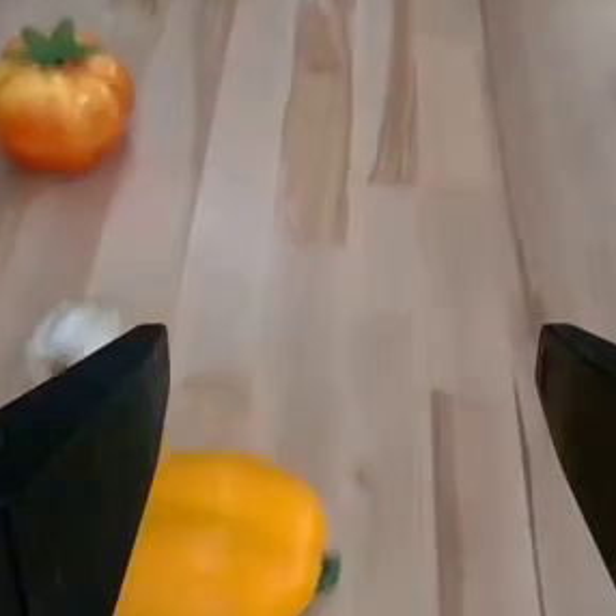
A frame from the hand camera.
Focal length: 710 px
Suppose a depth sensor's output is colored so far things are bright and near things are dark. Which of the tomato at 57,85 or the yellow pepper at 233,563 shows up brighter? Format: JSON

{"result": "the tomato"}

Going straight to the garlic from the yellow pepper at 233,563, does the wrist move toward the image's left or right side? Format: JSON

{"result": "left"}

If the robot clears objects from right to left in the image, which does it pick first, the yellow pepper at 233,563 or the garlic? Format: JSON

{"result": "the yellow pepper"}

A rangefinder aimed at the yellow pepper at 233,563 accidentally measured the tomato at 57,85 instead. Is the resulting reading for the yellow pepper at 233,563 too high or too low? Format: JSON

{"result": "too high"}

